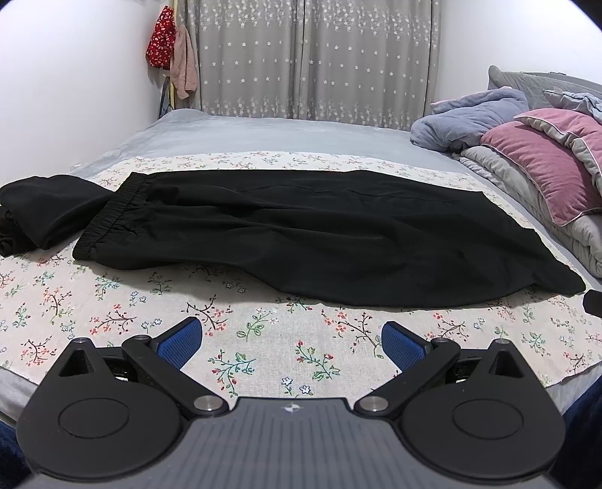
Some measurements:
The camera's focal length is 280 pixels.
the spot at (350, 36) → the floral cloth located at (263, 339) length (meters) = 2.40
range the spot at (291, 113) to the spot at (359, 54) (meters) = 0.78
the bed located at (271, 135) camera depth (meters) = 0.96
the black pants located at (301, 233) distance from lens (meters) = 0.39
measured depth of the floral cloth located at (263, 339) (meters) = 0.27
